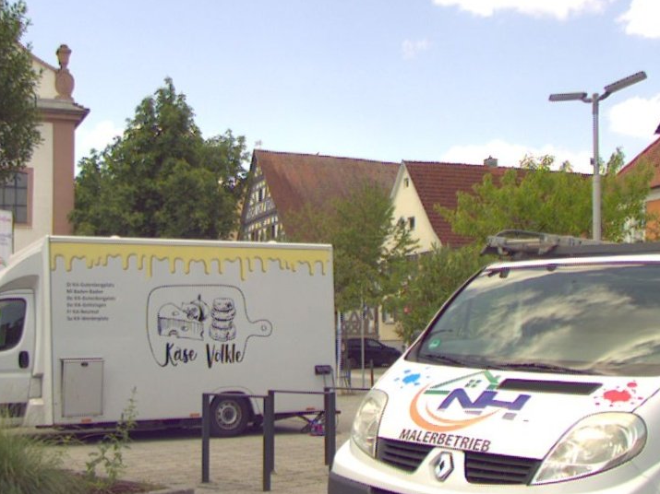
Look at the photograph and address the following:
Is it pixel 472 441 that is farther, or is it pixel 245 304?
pixel 245 304

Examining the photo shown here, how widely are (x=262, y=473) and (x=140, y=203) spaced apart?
3294cm

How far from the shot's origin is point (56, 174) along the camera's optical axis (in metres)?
39.8

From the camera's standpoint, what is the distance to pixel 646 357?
15.5ft

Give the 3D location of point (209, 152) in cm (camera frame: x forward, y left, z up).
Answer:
(3978, 528, 391)

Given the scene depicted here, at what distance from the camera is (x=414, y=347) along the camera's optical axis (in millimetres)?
5772

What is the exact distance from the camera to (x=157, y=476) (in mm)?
8475

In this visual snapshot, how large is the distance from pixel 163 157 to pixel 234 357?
90.8ft

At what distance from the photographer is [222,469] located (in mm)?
9014

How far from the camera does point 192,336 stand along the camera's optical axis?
12874 millimetres

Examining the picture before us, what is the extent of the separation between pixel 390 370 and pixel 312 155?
6439cm

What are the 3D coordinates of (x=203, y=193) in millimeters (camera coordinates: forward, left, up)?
(36983, 5138, 2106)

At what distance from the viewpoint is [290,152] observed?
225ft

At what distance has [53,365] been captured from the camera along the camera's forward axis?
38.7ft

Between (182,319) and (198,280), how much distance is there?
60 cm

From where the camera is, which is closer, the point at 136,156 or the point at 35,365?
the point at 35,365

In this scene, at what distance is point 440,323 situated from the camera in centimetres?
584

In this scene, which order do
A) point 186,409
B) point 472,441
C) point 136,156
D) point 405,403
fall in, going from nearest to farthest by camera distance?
point 472,441, point 405,403, point 186,409, point 136,156

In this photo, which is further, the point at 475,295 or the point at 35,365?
the point at 35,365

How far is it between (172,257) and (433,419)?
8.52m

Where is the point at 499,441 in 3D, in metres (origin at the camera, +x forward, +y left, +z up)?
(4.50, -0.81, -0.91)

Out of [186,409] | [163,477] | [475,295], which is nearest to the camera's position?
[475,295]

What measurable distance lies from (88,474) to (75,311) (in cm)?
455
